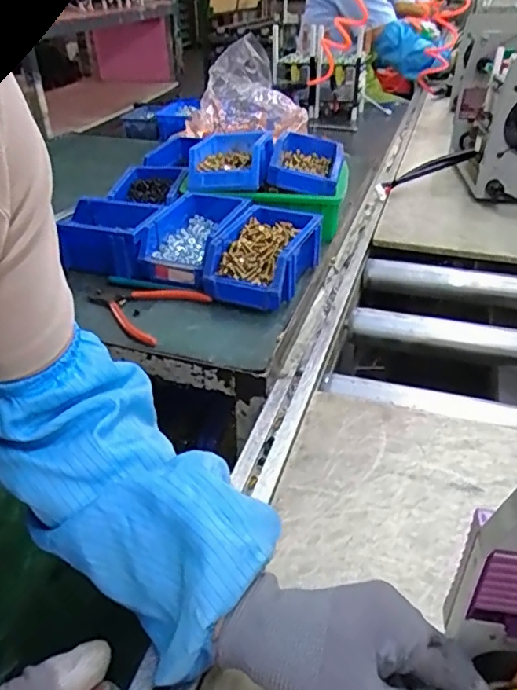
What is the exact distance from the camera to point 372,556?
405 millimetres

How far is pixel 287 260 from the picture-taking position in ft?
2.04

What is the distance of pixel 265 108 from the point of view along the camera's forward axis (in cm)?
107.4

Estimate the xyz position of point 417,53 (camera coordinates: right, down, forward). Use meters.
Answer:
(0.567, -1.038, 1.923)

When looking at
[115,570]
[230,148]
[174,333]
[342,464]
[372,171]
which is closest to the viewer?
[115,570]

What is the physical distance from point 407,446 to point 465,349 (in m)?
0.24

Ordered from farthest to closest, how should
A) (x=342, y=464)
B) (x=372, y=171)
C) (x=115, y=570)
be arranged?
(x=372, y=171) → (x=342, y=464) → (x=115, y=570)

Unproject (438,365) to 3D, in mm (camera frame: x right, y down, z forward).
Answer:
(236, 27, 705)

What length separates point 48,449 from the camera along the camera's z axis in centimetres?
31.5

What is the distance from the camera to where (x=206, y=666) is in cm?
32.6

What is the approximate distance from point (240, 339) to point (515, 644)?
399mm

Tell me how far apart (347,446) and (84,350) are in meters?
0.26

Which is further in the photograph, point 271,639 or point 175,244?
point 175,244

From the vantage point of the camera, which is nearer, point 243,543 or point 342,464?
point 243,543

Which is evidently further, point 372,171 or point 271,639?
point 372,171

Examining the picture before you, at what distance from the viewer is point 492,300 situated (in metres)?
0.79

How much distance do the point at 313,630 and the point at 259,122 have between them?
0.99 m

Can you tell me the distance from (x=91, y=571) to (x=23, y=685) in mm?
69

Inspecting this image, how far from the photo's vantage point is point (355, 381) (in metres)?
0.59

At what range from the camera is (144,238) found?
0.69m

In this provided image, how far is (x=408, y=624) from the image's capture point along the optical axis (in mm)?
270

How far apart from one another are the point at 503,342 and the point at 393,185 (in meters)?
0.46

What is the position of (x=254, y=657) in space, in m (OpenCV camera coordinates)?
(-0.002, 0.158, 0.272)
